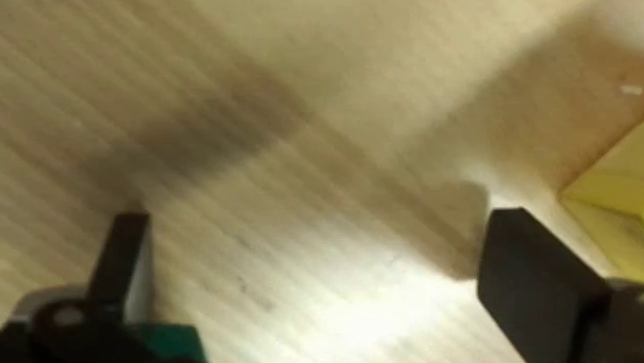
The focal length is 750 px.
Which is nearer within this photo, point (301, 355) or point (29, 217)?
point (29, 217)

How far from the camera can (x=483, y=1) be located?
0.521ft

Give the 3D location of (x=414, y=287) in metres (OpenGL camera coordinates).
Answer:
(0.020, -0.024, -0.172)

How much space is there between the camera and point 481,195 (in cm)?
17.0

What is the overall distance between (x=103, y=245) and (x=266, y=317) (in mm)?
43

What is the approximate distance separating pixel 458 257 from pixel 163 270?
6.5cm

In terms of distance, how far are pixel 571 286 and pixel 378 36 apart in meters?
0.059

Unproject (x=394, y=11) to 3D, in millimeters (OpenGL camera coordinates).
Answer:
(14, 33, -154)

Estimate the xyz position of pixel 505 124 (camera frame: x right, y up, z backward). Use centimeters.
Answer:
(3.8, 1.2, -16.7)

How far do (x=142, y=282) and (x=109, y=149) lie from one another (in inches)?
1.10

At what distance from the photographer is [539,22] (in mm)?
163

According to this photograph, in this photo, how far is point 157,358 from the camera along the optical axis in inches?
3.89

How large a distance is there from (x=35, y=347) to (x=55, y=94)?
5.3 cm

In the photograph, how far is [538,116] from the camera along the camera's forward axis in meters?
0.169

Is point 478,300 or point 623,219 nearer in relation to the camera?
point 623,219

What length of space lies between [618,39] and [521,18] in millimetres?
22

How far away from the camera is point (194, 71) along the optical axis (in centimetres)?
14.6

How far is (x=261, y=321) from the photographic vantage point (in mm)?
165

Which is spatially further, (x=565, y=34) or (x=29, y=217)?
(x=565, y=34)

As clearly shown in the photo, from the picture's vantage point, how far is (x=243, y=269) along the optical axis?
16.0cm

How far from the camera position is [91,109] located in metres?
0.143
